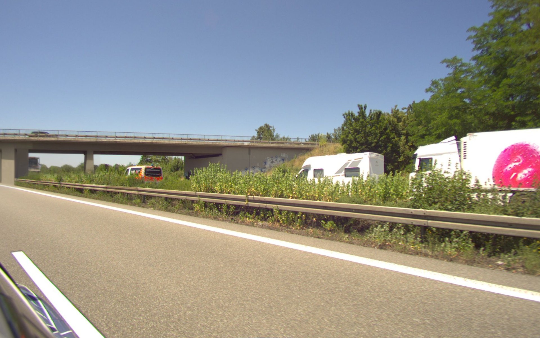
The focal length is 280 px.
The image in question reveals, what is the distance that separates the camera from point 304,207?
7.04 metres

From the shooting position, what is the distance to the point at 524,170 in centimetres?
1340

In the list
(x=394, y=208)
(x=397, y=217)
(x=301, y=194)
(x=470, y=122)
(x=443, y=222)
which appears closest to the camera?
(x=443, y=222)

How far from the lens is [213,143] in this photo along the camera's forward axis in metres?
41.8

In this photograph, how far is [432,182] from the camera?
579 centimetres

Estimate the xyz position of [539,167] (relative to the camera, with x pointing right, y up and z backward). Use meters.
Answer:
(12.73, 0.01, -13.08)

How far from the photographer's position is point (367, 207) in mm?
5899

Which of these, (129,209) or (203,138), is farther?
(203,138)

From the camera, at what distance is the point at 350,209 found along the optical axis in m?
6.23

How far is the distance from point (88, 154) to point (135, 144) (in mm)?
12105

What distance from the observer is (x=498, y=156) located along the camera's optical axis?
46.2 ft

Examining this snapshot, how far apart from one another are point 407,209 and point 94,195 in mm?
16299

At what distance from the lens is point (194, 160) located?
159 ft

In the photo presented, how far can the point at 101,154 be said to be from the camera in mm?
46868

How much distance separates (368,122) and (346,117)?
313 centimetres

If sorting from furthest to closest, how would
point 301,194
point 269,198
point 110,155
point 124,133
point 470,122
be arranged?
point 110,155 > point 124,133 > point 470,122 > point 269,198 > point 301,194

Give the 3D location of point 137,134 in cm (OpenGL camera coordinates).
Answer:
(-1853, 473, -4059)

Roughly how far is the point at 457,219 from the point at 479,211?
65cm

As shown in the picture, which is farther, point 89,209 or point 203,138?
point 203,138

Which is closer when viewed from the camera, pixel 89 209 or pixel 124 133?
pixel 89 209

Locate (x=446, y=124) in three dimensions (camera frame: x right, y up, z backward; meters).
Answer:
(15.76, 3.66, -24.44)

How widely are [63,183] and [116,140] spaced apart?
19973mm

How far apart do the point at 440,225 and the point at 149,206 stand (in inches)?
425
